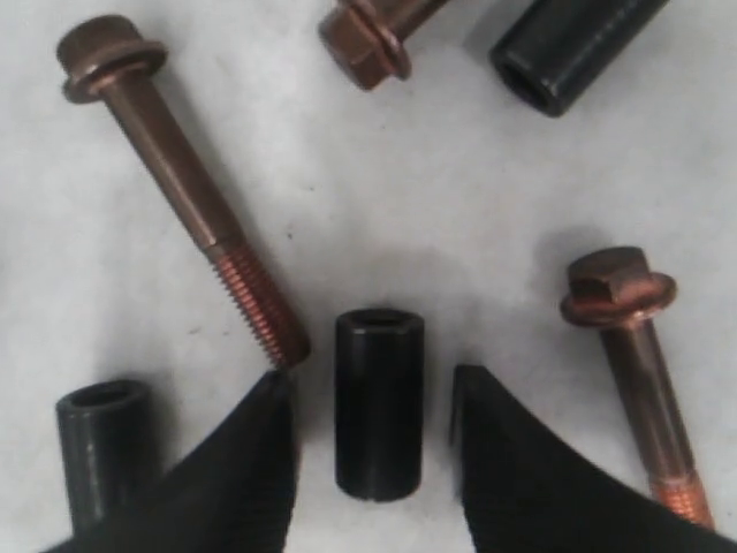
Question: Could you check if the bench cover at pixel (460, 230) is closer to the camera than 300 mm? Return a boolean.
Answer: true

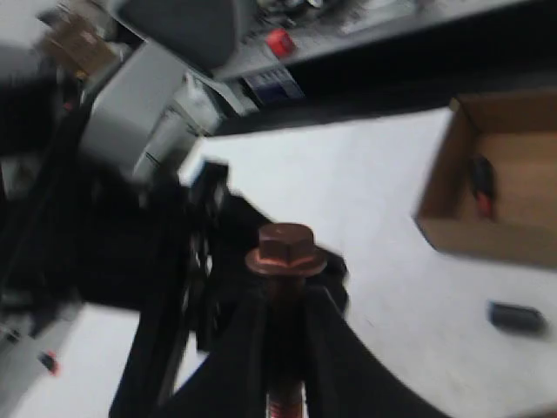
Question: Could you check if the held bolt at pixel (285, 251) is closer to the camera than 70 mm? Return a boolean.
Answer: false

